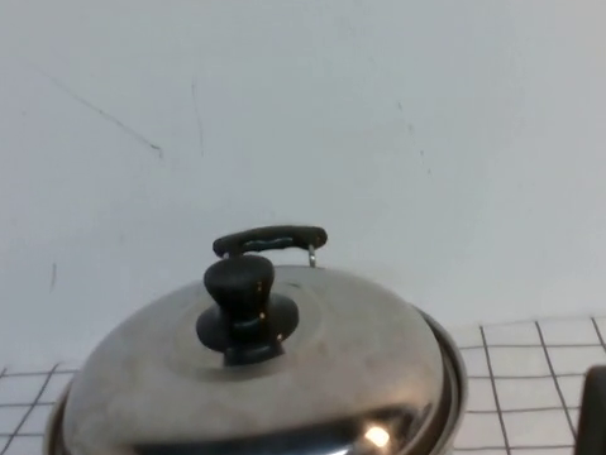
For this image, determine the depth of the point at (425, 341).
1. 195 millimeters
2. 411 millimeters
2
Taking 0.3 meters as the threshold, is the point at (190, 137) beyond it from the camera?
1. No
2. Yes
2
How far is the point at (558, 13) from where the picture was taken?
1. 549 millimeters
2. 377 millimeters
1
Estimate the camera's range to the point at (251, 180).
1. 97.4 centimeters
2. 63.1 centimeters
2
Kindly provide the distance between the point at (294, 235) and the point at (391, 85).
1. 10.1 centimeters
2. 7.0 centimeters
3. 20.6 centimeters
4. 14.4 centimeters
4
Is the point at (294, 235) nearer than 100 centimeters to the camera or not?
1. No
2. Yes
2
